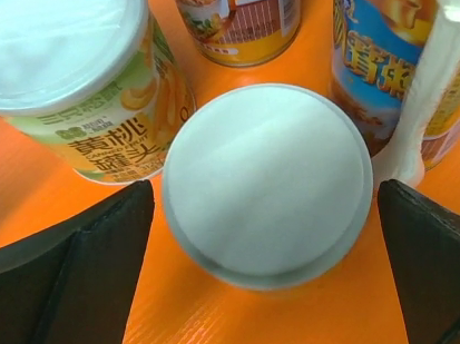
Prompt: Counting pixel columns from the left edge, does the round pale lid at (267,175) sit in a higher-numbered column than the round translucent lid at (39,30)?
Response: yes

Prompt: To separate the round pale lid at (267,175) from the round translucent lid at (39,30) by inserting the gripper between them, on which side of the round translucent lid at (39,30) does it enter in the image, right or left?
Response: right

